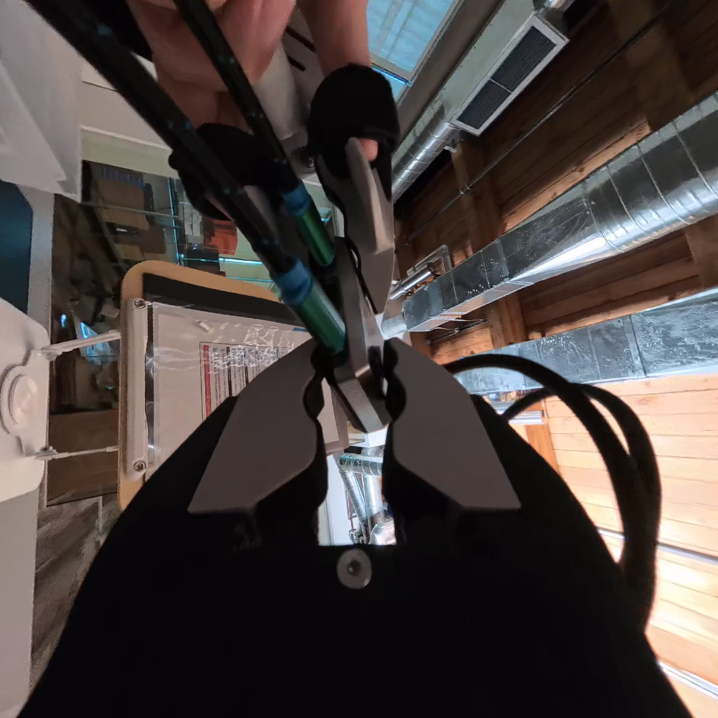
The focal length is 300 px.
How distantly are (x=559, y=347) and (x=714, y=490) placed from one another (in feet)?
3.818

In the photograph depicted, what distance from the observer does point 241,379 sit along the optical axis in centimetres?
45.7

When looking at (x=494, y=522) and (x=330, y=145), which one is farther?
(x=330, y=145)

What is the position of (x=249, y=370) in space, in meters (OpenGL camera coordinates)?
(-0.171, -0.018, -0.469)

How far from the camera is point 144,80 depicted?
0.056 meters

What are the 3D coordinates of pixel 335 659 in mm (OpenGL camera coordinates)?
(-3, -41, -41)

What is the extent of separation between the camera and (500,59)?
185.5 cm

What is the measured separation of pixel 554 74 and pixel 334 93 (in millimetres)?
3363

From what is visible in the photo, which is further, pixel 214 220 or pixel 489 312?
pixel 214 220

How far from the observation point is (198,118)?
4.91 inches

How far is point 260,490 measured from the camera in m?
0.067

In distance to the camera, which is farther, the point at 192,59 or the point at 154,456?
the point at 154,456

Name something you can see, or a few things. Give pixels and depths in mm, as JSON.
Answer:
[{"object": "framed board", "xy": [175, 369], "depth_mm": 390}]

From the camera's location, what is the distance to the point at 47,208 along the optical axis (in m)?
0.471

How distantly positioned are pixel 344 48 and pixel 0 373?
475 millimetres

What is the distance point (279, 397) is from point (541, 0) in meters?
2.790

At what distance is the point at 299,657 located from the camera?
0.041m

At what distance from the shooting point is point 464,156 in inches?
108.96
